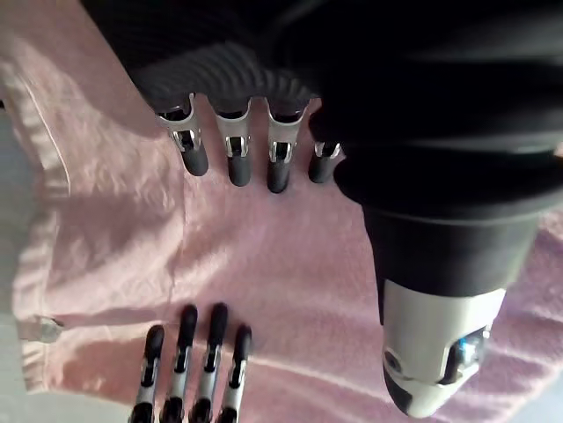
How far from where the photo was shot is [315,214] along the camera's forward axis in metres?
0.168

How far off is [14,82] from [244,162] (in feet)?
0.416

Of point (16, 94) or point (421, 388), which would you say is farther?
point (16, 94)

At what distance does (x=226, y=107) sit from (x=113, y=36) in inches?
1.75

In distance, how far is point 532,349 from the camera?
16.3cm

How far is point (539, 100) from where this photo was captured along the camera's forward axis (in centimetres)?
4.2

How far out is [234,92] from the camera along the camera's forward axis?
0.256 ft

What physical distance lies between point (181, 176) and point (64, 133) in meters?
0.067

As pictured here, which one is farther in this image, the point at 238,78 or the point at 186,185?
the point at 186,185

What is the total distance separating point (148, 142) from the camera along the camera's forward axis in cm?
15.6

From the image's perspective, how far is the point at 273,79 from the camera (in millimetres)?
67

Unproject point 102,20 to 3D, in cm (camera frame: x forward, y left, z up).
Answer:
(6.2, 4.4, 4.7)

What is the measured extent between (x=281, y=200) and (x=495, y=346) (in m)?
0.157

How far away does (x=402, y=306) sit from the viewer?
0.232 ft

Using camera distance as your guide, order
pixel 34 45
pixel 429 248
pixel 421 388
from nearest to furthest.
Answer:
pixel 429 248, pixel 421 388, pixel 34 45

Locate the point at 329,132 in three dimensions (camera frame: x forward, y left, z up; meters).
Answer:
(0.063, -0.010, 0.021)

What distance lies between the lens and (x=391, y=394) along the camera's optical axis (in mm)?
96

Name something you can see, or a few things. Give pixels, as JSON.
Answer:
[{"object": "towel", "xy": [290, 265]}]
